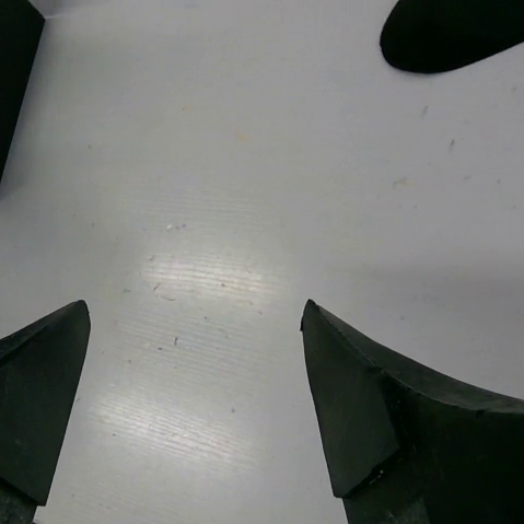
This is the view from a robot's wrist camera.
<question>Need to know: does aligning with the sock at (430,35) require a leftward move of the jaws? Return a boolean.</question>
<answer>False</answer>
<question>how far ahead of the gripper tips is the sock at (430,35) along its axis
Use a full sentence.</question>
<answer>The fingertips would come level with the sock at (430,35) after a forward move of 28.7 centimetres.</answer>
